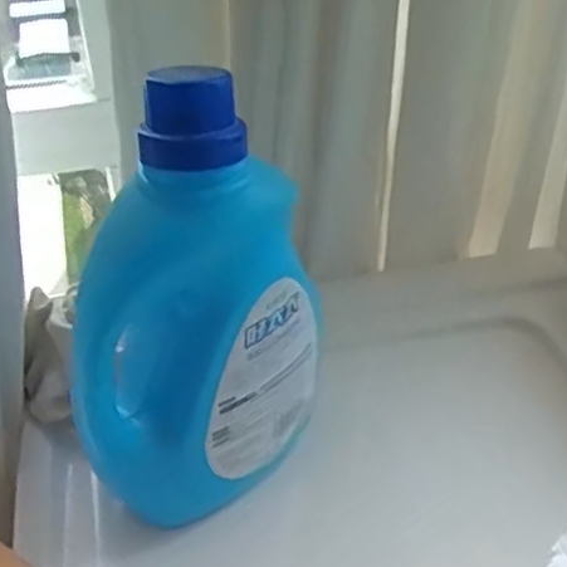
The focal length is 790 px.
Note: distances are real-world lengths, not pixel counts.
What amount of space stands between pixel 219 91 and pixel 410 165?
0.977 ft

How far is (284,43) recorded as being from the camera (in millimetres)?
537

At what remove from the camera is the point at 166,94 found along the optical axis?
0.402 metres

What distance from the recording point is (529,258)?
2.447 feet

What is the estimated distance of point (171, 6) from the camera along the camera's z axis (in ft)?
1.610

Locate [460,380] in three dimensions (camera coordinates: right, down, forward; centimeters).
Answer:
(15.6, 8.5, 69.3)

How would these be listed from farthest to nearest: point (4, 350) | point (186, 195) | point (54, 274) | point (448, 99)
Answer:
point (54, 274), point (448, 99), point (4, 350), point (186, 195)

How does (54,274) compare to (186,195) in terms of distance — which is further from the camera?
(54,274)

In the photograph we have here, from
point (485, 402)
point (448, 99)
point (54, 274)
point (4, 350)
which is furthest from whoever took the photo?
point (54, 274)

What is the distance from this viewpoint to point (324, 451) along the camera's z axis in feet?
2.250

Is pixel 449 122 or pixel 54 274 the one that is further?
pixel 54 274

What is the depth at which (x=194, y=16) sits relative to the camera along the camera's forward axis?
0.517 m

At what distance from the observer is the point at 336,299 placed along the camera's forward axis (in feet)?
2.346

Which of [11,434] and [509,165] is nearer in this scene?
[11,434]

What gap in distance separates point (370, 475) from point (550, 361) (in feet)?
0.611

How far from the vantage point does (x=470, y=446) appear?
2.249 feet

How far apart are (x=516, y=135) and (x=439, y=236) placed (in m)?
0.116

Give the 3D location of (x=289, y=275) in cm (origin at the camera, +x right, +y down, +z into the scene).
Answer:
(0.4, -0.5, 47.9)

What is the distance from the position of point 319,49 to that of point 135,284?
0.226m

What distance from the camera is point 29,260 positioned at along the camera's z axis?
0.952 meters

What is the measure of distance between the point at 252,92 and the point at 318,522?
1.190 ft

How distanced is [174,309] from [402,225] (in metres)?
0.321

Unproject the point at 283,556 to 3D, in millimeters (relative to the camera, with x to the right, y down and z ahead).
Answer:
(0, 231, 672)
